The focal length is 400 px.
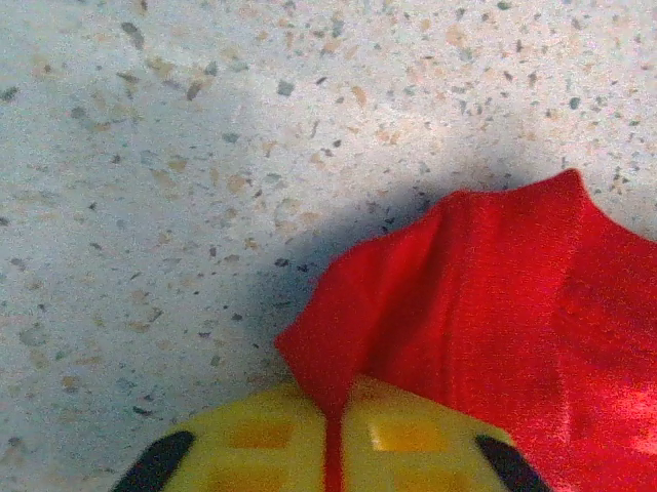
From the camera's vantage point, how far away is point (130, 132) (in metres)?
0.066

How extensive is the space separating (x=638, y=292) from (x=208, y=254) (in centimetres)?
11.6

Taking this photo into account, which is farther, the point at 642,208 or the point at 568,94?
the point at 642,208

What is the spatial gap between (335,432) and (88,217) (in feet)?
0.187

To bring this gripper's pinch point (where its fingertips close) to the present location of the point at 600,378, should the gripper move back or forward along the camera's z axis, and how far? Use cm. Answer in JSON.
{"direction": "forward", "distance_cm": 1.8}

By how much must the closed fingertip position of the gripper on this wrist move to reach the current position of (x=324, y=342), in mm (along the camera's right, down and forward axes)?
(-2, -15, -15)

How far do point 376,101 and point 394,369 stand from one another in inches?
2.24

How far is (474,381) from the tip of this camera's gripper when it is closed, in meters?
0.034

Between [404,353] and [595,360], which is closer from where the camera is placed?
[404,353]

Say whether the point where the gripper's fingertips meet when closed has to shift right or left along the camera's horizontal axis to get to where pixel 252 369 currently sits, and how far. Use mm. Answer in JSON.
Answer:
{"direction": "left", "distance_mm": 17}

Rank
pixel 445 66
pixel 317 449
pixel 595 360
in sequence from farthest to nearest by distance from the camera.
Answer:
pixel 595 360
pixel 445 66
pixel 317 449

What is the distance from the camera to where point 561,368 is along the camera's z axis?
0.351ft

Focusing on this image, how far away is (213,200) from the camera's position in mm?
73

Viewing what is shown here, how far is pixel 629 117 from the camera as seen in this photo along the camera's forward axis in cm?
10.7

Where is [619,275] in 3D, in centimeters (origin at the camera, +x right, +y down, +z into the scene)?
(8.0, 0.8, 10.9)

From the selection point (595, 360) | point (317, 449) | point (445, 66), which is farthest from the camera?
point (595, 360)

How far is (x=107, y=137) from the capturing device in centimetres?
6.5

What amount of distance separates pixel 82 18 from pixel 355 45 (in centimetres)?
4.5

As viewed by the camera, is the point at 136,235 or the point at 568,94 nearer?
the point at 136,235

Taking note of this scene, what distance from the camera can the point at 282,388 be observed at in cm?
7.9

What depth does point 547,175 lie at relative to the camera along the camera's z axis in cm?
10.1

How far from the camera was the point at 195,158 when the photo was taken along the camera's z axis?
2.78 inches

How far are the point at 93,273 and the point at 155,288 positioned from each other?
0.010 meters

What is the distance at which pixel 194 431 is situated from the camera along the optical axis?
0.212 feet

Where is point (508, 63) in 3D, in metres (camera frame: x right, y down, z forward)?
(0.040, -0.041, 0.089)

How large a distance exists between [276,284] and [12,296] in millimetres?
45

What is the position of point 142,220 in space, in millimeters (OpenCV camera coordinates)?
(-33, -4, 70)
